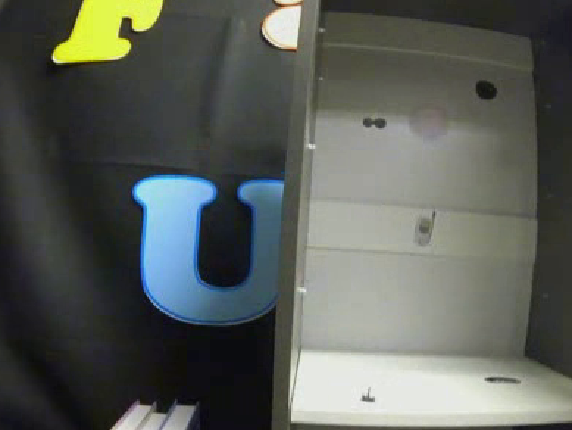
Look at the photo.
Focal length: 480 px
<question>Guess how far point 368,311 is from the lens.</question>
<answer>66.5 cm, roughly.</answer>
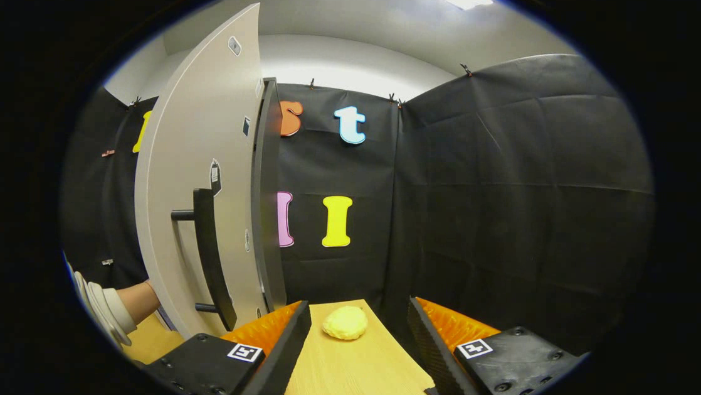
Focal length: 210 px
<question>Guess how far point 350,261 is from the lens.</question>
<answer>97.3 cm, roughly.</answer>
